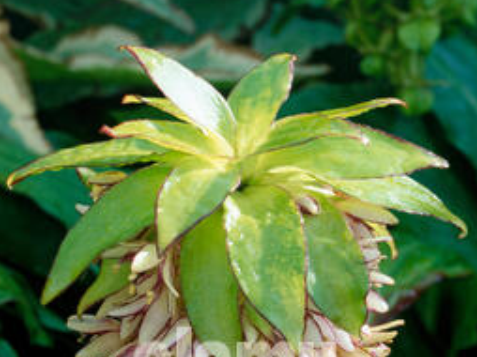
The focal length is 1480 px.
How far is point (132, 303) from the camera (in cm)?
41.6
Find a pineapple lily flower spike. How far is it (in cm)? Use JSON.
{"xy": [228, 290], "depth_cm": 38.9}
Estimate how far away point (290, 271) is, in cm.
37.6
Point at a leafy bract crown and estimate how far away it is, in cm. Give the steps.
Pixel: (245, 198)
Endpoints: (12, 175), (462, 224)
Size in the image = sqrt((462 - 12)^2 + (224 - 175)^2) = 453 px
Physical size: about 12.1 cm
Depth = focal length * physical size / size in the image = 1480 * 12.1 / 453 = 39.5 cm
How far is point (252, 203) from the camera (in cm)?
39.3
